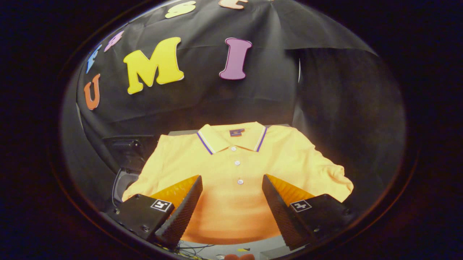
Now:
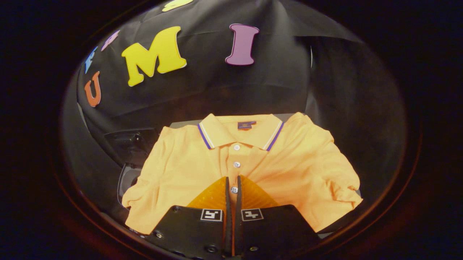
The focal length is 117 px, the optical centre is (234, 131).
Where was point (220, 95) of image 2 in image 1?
[213, 108]
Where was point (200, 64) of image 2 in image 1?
[196, 77]
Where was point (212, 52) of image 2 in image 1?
[208, 67]
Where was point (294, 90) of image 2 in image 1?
[282, 102]
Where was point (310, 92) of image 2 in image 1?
[297, 105]
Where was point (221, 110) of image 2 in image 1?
[214, 122]
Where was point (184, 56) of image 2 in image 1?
[182, 69]
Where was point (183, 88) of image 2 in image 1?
[179, 100]
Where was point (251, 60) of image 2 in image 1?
[243, 75]
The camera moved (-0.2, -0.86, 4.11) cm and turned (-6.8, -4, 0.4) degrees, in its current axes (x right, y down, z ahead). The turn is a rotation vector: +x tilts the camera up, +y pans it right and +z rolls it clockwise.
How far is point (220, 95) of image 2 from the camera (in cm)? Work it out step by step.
Match in image 1: (213, 108)
Lens distortion: too large to triangulate
Depth by eye ≈ 56.5 cm
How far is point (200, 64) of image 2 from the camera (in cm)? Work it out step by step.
Match in image 1: (196, 77)
Lens distortion: too large to triangulate
Depth by eye ≈ 43.1 cm
